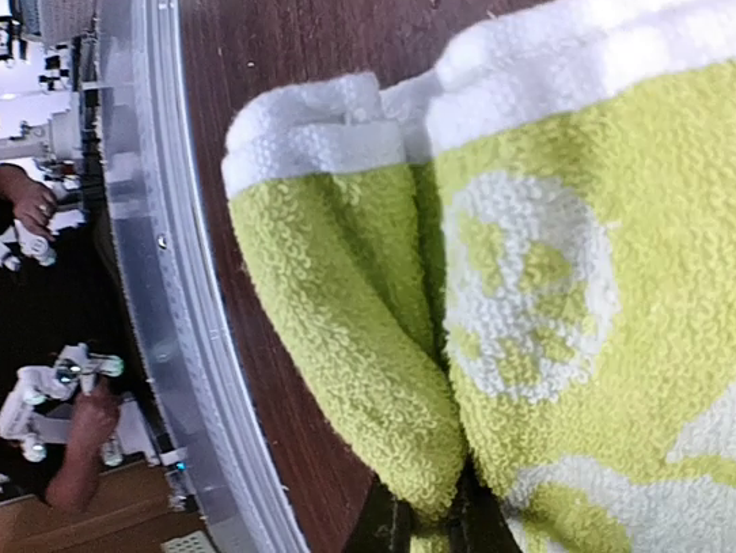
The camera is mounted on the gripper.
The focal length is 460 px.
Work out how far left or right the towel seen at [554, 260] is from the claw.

right: 1.5 cm

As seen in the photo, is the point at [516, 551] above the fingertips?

no

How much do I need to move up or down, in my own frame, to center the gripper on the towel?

up: 6.0 cm

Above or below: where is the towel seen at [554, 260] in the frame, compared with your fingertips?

above

